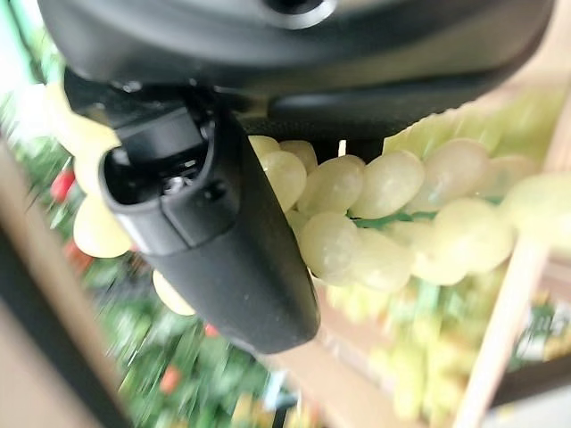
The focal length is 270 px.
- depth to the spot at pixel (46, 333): 14.3 centimeters
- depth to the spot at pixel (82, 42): 3.8 centimeters
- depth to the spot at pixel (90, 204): 7.7 centimeters
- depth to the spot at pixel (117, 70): 4.2 centimeters
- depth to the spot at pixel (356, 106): 5.4 centimeters
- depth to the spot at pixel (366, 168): 9.5 centimeters
